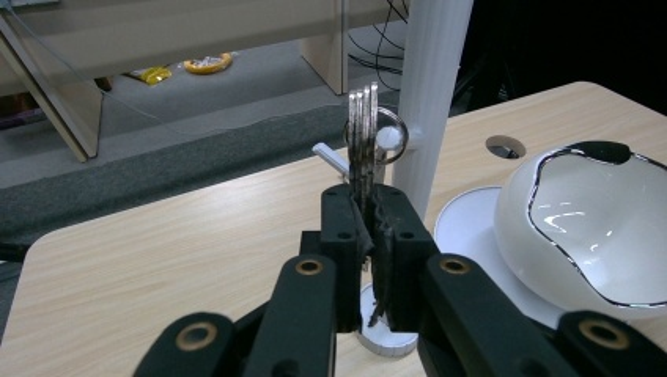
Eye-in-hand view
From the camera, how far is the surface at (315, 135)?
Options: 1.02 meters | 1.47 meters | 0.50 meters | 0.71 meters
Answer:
1.47 meters
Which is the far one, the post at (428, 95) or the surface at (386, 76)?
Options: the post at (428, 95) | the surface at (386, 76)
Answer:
the surface at (386, 76)
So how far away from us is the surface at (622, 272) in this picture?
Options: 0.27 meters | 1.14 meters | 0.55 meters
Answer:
0.27 meters
